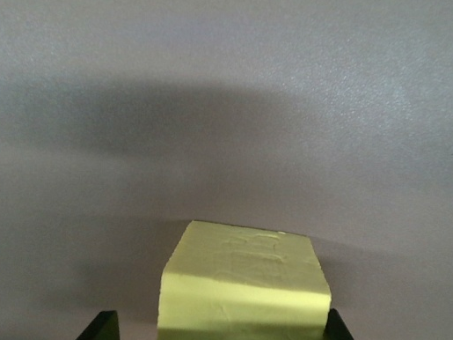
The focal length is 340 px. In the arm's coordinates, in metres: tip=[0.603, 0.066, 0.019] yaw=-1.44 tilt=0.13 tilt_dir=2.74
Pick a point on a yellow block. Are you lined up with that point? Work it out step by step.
Yellow block: at (244, 293)
Where the gripper would land: (219, 314)
Gap right in the picture ≈ 0.015 m
Gap up in the picture ≈ 0.034 m
Picture right, in the arm's axes = (cos(yaw), sin(yaw)) = (cos(-1.44), sin(-1.44)) = (0.130, -0.991)
Picture up, in the arm's axes = (-sin(yaw), cos(yaw)) = (0.991, 0.130)
Move = gap right * picture right + gap up * picture up = 0.015 * (0.130, -0.991) + 0.034 * (0.991, 0.130) = (0.036, -0.010) m
New position = tip + move = (0.603, 0.066) + (0.036, -0.010) = (0.639, 0.056) m
Length of the move = sqrt(0.036^2 + (-0.010)^2) = 0.037 m
Lined up (within 0.02 m)? 0.037 >= 0.02, so no
